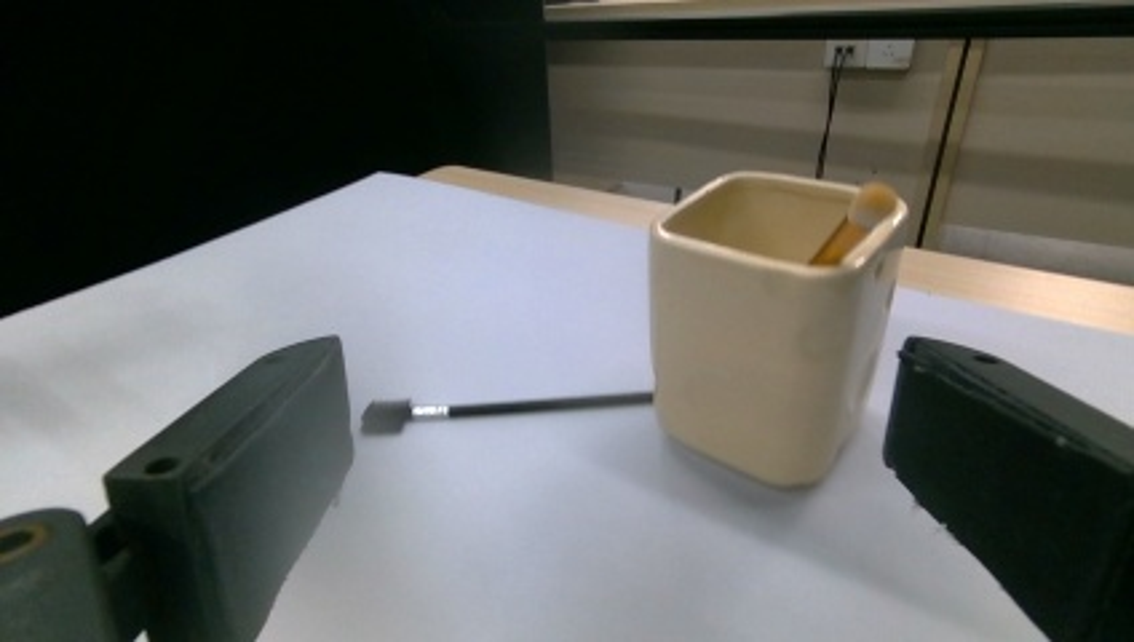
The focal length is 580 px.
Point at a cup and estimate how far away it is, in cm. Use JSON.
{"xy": [766, 322], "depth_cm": 20.6}
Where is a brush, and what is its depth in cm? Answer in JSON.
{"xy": [857, 228], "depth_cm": 21.8}
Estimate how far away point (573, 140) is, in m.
1.814
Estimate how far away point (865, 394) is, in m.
0.259
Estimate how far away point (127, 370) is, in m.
0.388
